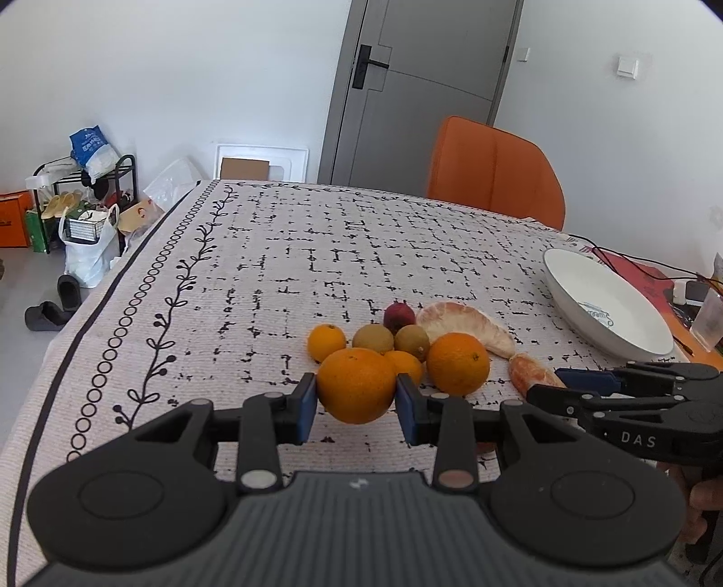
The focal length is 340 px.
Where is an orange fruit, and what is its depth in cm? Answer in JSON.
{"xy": [355, 379], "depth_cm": 13.3}
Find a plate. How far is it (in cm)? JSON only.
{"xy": [611, 314], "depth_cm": 34.6}
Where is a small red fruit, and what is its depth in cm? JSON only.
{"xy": [397, 316], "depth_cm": 23.9}
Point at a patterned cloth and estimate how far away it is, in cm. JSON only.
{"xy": [214, 304], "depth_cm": 23.1}
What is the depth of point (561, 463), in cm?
5.7
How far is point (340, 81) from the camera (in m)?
1.358
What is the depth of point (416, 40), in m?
1.264
